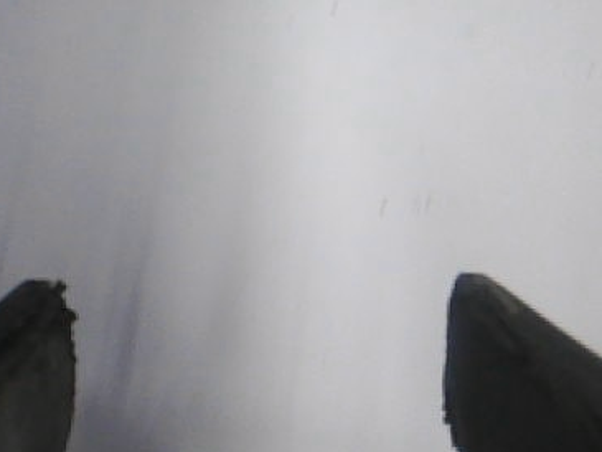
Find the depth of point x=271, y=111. 32.3 cm
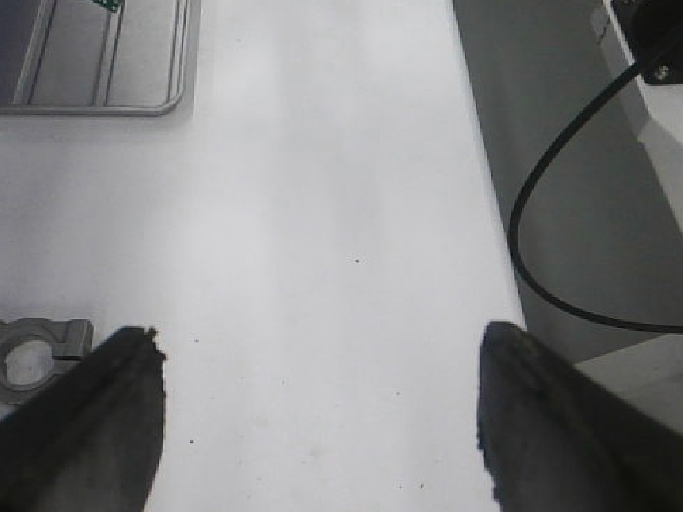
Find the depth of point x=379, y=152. 40.6 cm
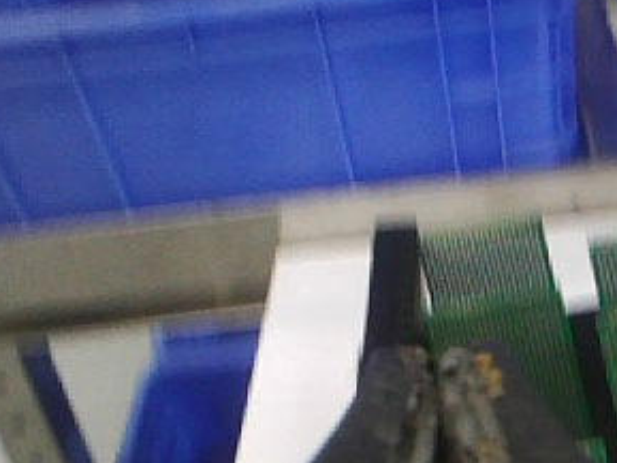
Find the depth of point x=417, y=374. 11.8 cm
